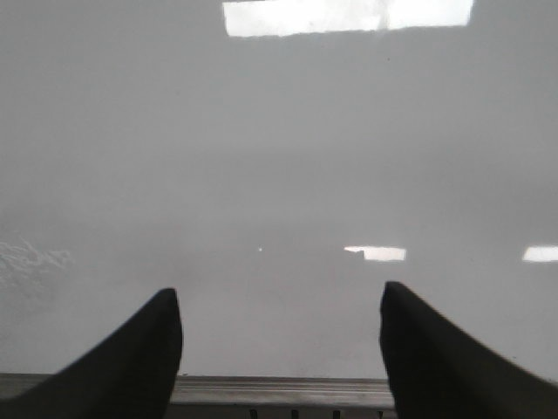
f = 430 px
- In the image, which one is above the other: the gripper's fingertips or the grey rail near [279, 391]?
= the gripper's fingertips
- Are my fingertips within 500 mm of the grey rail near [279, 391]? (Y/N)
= Y
